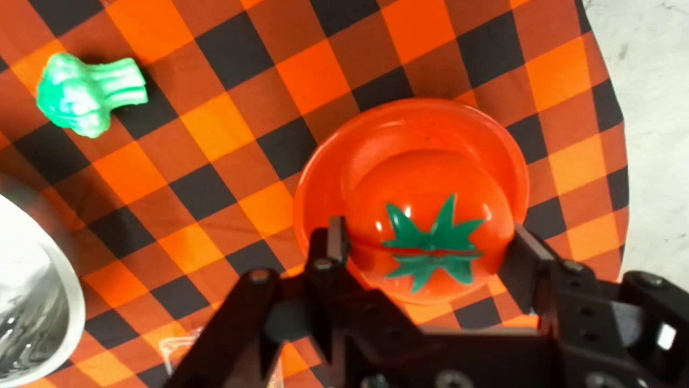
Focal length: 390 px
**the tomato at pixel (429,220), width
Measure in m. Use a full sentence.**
The real width of the tomato at pixel (429,220) is roughly 0.059 m.

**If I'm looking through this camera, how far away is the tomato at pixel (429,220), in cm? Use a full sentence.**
Measured from the camera, the tomato at pixel (429,220) is 13.6 cm away.

